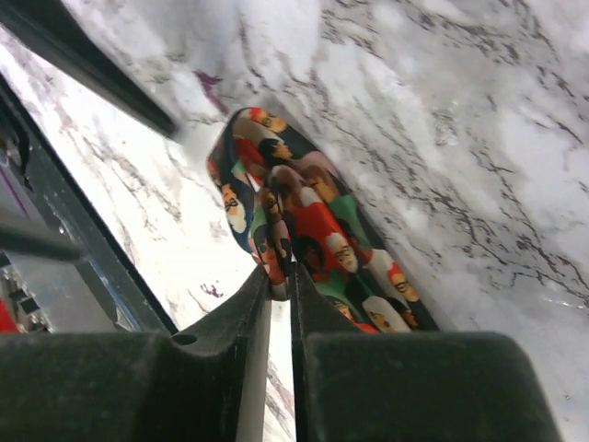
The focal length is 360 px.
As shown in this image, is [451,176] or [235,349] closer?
[235,349]

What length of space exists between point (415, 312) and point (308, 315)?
0.066 metres

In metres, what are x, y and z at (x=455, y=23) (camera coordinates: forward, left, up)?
(0.100, -0.044, 0.056)

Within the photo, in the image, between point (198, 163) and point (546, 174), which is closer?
point (546, 174)

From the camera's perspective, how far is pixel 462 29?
0.326ft

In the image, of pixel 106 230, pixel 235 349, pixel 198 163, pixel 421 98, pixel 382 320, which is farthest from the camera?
pixel 106 230

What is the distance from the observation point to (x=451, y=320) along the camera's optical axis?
0.449 feet

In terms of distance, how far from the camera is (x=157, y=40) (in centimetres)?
18.4

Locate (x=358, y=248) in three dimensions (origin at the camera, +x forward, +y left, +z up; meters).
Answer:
(0.142, -0.024, -0.010)

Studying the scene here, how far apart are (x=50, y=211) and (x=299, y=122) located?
0.398 m

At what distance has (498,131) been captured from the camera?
0.103m

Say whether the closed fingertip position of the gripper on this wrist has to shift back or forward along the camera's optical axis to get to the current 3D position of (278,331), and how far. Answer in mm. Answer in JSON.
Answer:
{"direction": "forward", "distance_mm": 65}

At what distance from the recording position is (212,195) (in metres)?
0.205

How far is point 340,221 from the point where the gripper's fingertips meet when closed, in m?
0.031

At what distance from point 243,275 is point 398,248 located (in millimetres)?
107

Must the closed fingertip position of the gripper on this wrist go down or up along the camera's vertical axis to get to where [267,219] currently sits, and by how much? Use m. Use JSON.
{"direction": "up", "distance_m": 0.021}

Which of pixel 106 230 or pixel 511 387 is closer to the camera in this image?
pixel 511 387

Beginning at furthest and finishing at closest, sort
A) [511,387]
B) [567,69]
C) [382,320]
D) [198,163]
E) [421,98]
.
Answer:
[198,163] > [382,320] > [421,98] > [567,69] > [511,387]

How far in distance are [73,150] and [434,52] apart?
0.313 meters

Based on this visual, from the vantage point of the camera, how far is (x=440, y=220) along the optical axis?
12.5 centimetres

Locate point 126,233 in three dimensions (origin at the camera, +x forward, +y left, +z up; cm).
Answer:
(30.5, 14.4, -0.9)

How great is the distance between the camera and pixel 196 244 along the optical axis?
237 millimetres

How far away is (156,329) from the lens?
13.88 inches

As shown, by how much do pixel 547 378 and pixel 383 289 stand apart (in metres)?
0.061

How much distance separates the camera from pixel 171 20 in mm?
172

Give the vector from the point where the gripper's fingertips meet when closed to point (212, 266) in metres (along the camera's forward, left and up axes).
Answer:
(0.086, 0.049, -0.009)

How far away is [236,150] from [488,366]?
0.118m
